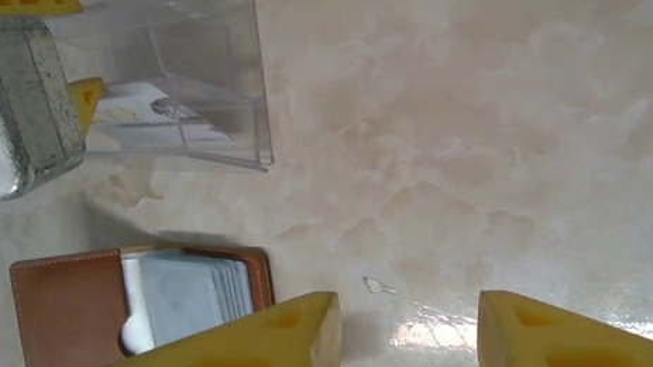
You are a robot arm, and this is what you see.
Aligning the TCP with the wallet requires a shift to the left.
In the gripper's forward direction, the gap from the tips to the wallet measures 160 mm.
